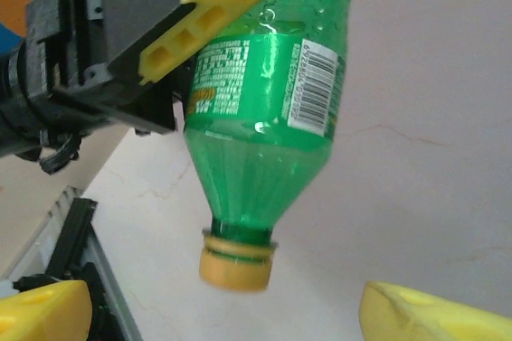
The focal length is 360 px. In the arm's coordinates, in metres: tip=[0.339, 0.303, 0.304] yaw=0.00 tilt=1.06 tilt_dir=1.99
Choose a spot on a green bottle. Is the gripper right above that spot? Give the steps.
Green bottle: pixel (263, 104)
Where the gripper would land: (417, 331)
Offset right in the image ≈ 0.009 m, ignoring height (the point only appears left of the landing spot because of the viewpoint)
Offset up in the image ≈ 0.066 m
Image right, in the arm's axes = (cos(yaw), sin(yaw)) = (cos(0.00), sin(0.00)) = (1.000, 0.000)
Image up, in the arm's axes = (-sin(yaw), cos(yaw)) = (0.000, 1.000)
Move = offset right × image right + offset up × image up = 0.009 × (1.000, 0.000) + 0.066 × (0.000, 1.000) = (0.009, 0.066) m
New position = tip + move = (0.339, 0.303) + (0.009, 0.066) = (0.348, 0.369) m
Distance to move = √(0.009² + 0.066²) = 0.067 m
Lined up (within 0.02 m)? 0.067 ≥ 0.02, so no
